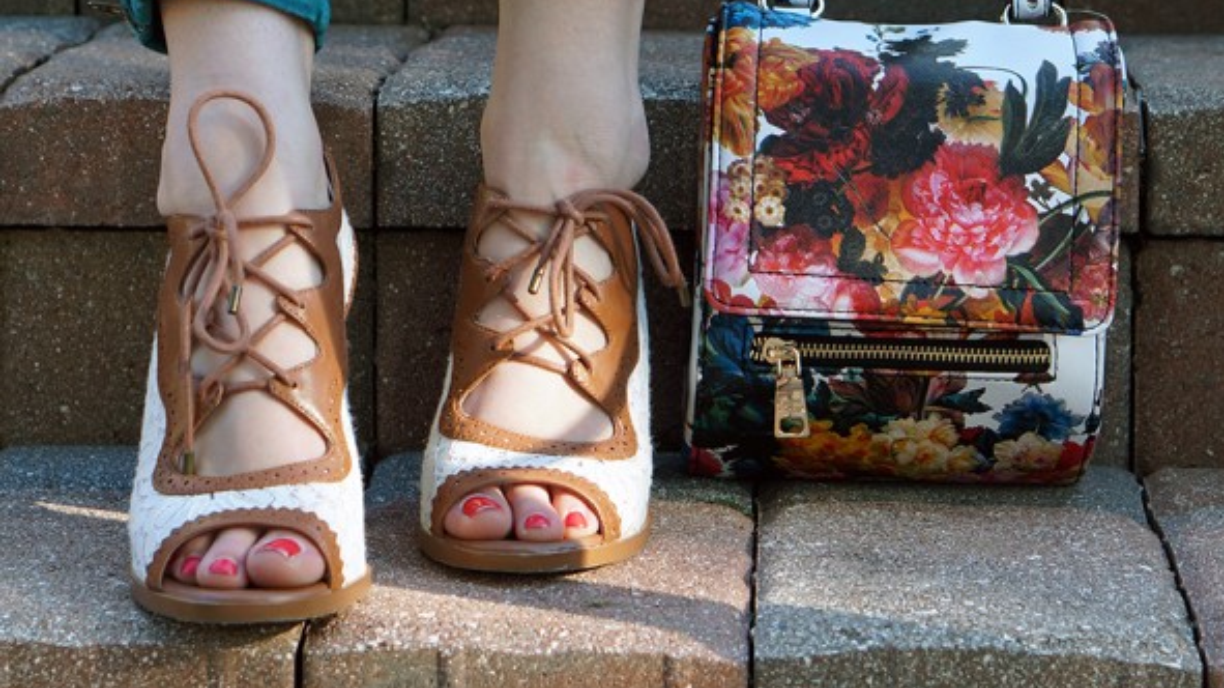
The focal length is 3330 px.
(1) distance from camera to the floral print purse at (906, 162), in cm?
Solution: 134.3 centimetres.
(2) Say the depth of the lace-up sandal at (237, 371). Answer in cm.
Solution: 128.2 centimetres.
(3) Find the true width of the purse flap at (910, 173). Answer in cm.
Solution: 16.5 centimetres.
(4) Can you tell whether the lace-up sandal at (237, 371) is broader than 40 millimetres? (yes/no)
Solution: Yes.
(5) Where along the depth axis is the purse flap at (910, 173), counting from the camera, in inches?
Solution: 52.9 inches.
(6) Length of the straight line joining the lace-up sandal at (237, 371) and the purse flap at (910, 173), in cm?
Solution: 28.0 centimetres.
